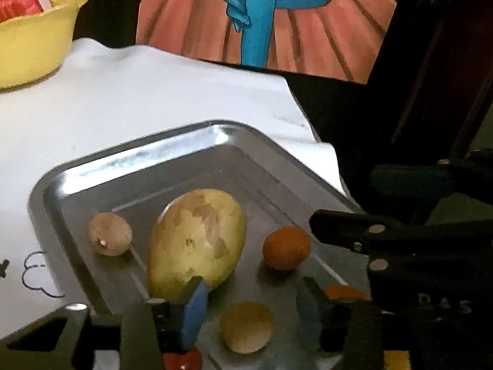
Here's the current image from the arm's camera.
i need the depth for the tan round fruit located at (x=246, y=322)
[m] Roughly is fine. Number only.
0.18
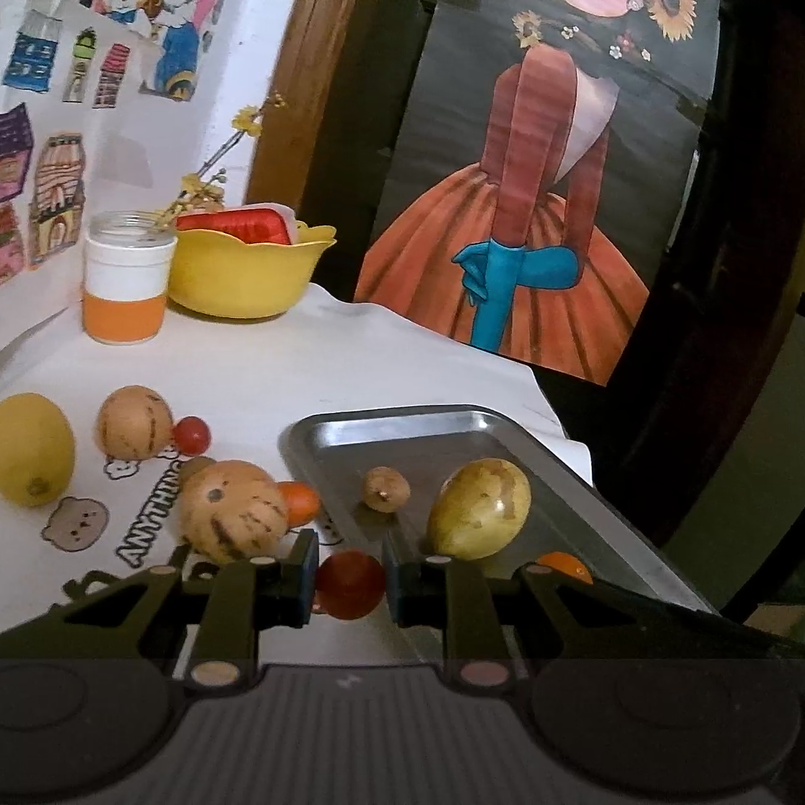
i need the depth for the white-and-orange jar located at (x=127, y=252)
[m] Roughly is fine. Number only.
0.32
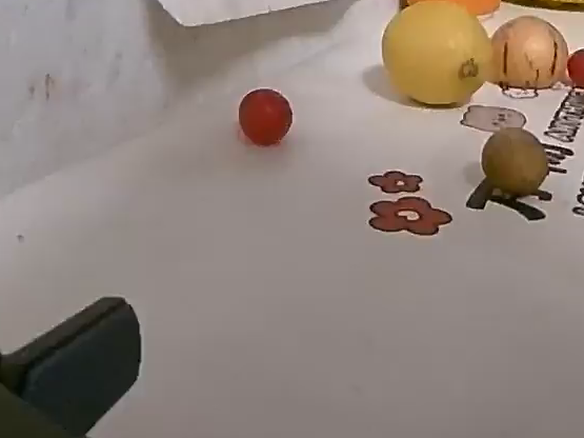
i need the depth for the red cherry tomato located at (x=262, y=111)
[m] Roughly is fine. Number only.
0.34
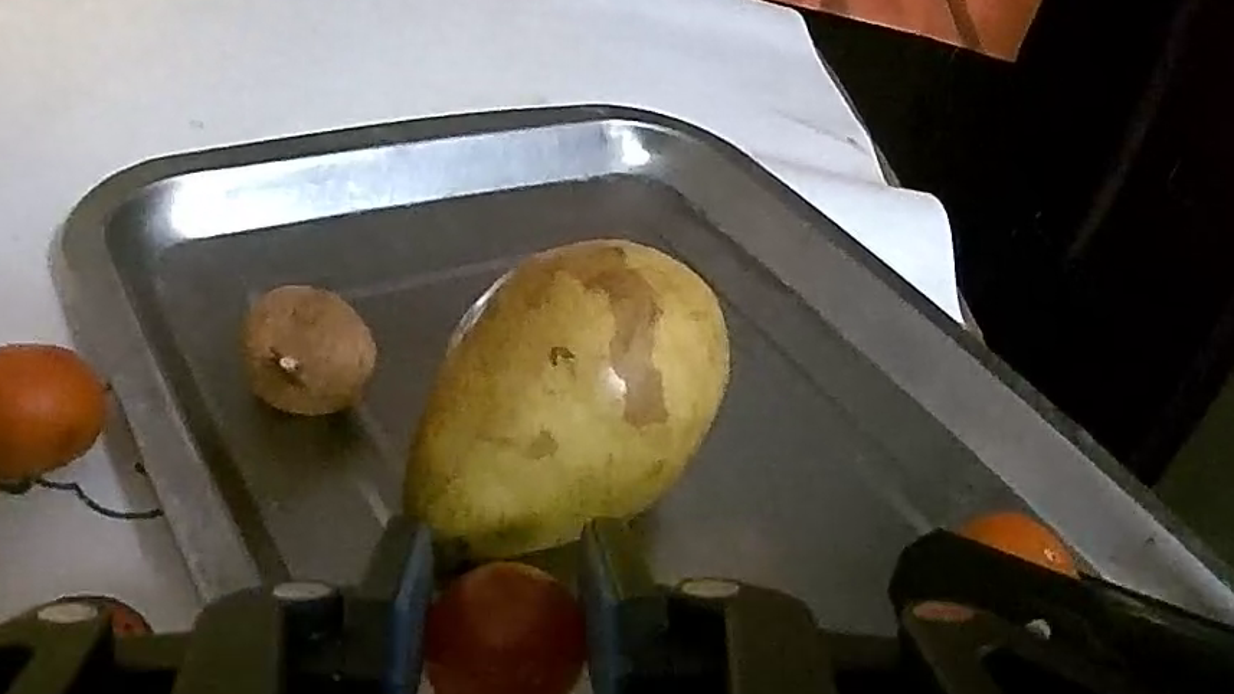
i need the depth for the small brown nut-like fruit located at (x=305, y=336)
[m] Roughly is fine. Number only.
0.21
